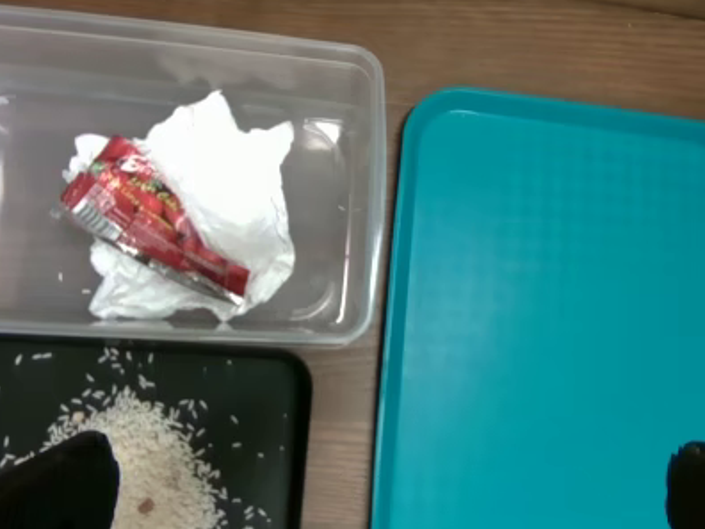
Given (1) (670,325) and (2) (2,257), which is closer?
(2) (2,257)

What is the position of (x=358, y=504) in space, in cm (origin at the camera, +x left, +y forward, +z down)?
(-0.5, 42.9, 17.8)

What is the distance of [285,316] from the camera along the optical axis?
1.434ft

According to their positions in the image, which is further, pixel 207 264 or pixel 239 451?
pixel 239 451

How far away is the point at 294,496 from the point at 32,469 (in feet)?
1.215

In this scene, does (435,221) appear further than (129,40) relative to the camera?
Yes

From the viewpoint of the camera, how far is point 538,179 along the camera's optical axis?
0.467 m

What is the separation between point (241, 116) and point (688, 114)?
384mm

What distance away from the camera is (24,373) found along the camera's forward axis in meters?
0.419

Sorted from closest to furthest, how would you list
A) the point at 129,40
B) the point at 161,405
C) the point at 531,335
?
the point at 129,40, the point at 161,405, the point at 531,335

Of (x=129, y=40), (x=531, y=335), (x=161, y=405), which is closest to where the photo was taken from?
(x=129, y=40)

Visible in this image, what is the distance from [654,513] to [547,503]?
90mm

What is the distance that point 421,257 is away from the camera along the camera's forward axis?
0.452 meters

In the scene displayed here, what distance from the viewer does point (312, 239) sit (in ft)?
1.461

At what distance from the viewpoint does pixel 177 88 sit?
433mm

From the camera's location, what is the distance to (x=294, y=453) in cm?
42.7

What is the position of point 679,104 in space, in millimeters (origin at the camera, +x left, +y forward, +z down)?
(-290, 490, -142)

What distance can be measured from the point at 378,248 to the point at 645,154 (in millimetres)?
278

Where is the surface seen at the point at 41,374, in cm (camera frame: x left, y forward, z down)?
(21.6, 42.0, 7.7)

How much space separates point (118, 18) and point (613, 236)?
395 millimetres

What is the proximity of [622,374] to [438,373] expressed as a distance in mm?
152

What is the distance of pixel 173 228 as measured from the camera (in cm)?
39.7

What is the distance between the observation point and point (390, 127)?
1.524 ft
